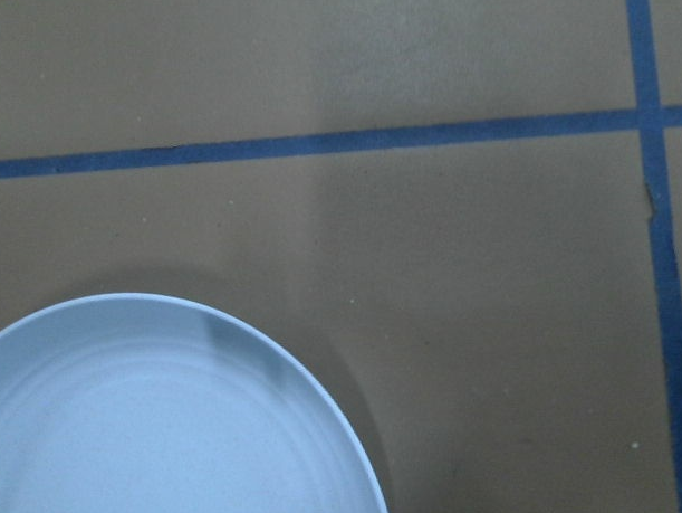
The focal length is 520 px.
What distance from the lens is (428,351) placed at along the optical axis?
0.233m

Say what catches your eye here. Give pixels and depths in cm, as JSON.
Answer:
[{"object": "blue plate", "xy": [152, 425], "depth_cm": 24.2}]

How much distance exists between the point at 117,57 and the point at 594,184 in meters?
0.245

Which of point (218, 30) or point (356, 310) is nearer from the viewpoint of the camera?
point (356, 310)

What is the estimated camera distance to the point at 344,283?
0.791ft

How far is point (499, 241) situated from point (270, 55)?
145 mm

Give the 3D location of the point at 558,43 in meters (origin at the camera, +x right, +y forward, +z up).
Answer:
(0.101, 0.238, 0.099)

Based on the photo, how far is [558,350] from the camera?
0.737 feet

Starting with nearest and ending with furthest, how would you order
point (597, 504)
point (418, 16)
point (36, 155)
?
point (597, 504)
point (418, 16)
point (36, 155)

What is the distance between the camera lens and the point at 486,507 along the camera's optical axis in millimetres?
222

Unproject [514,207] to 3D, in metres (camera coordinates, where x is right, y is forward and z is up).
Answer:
(0.078, 0.234, 0.022)

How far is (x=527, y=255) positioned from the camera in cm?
23.1

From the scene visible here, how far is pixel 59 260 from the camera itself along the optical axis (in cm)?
26.3

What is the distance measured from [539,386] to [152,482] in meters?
0.181

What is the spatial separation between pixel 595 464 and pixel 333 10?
241 mm

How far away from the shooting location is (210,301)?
0.250 meters

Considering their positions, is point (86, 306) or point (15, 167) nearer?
point (86, 306)

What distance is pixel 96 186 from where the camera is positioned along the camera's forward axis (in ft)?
0.868
